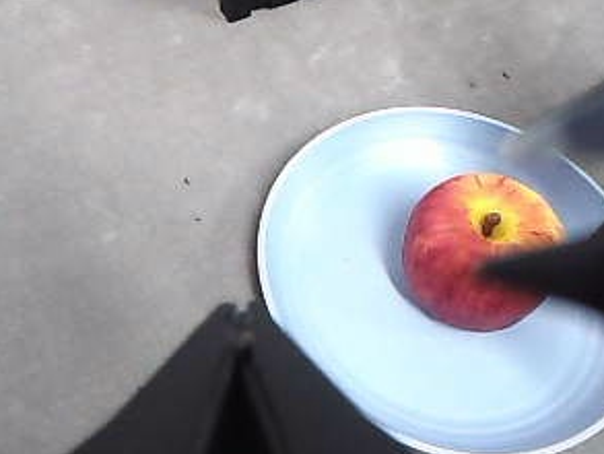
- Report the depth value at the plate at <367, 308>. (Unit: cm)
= 47.7
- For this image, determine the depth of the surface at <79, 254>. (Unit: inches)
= 18.7
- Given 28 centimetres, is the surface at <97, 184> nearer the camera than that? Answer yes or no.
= No
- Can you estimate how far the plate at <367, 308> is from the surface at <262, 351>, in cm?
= 36.6
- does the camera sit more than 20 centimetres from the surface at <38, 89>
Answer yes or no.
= Yes
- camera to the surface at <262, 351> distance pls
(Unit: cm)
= 11.4
